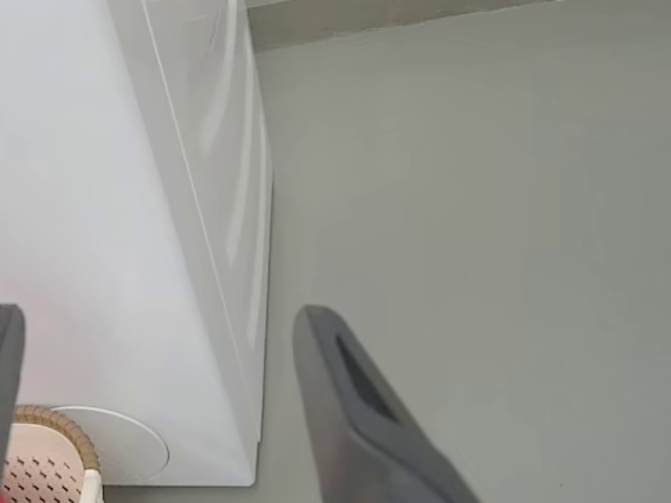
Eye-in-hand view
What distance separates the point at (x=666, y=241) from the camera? 674 mm
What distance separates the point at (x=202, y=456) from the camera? 475 mm
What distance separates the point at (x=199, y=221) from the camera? 375 mm
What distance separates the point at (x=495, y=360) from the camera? 599 mm
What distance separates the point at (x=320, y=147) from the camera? 825 mm
